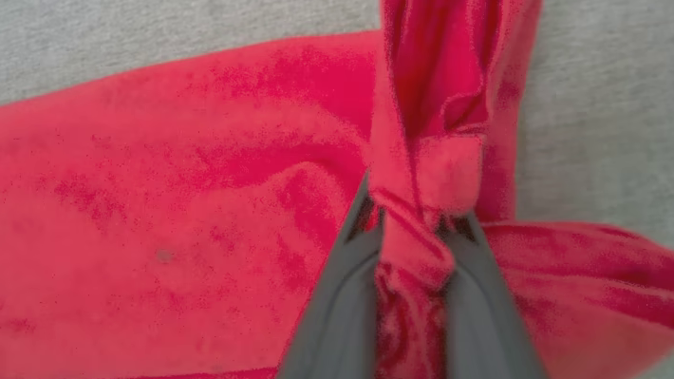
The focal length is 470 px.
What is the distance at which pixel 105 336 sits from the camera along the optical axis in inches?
6.67

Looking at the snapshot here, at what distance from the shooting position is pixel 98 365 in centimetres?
17.1

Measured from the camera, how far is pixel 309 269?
143mm

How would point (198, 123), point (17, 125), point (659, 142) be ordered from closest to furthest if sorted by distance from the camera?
point (659, 142), point (198, 123), point (17, 125)

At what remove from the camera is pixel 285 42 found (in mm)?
144

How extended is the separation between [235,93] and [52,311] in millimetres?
101

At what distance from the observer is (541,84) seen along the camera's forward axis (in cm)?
12.6

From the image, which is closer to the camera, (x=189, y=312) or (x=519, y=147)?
(x=519, y=147)

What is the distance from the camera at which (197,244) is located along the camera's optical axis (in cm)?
15.7

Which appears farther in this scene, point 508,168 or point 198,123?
point 198,123

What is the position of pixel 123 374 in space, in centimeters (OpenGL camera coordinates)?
(-7.0, -6.1, -17.1)

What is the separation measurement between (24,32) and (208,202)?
113 mm

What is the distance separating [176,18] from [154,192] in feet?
0.20

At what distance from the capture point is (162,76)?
0.16 meters

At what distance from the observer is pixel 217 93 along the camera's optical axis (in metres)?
0.15

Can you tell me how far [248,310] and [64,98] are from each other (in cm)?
9.9

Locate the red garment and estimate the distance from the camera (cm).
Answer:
(129, 208), 16.7 cm

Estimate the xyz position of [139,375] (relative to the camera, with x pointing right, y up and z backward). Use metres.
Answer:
(-0.065, -0.062, -0.170)
